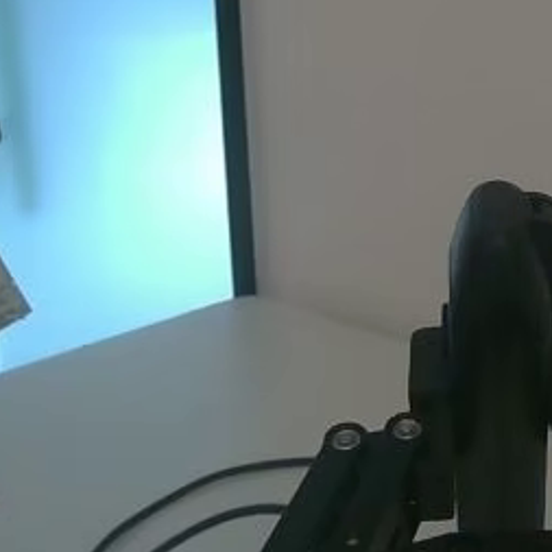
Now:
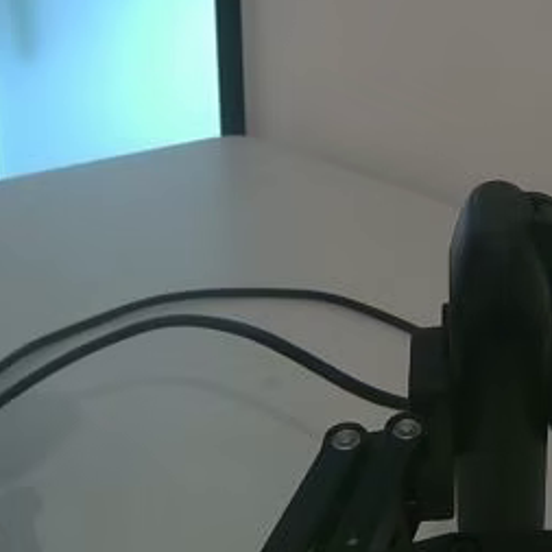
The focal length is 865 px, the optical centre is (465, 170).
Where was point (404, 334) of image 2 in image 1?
hidden
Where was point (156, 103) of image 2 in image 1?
[161, 257]
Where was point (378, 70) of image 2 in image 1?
[383, 236]
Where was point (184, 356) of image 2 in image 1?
[251, 523]
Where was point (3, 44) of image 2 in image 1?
[4, 201]
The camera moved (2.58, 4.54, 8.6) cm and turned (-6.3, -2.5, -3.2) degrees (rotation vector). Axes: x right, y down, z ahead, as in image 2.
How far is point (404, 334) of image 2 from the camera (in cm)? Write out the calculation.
Match in image 1: hidden, so can't triangulate
Depth by eye ≈ 41.9 cm
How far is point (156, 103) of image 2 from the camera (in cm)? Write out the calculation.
Match in image 1: (161, 257)
Lens distortion: small
Without the rotation = (161, 257) rotated by (6.3, 2.5, 3.2) degrees = (202, 145)
Parallax in x = 202 - 156 = 46 px
Pixels from centre = 202 - 465 = -263 px
Depth = (focal length × move right - pixels from centre × move ahead) / parallax = (865 × 2.58 - (-263) × 8.6) / 46 = (2231.7 - (-2261.8)) / 46 = 4493.5 / 46 = 97.7 cm
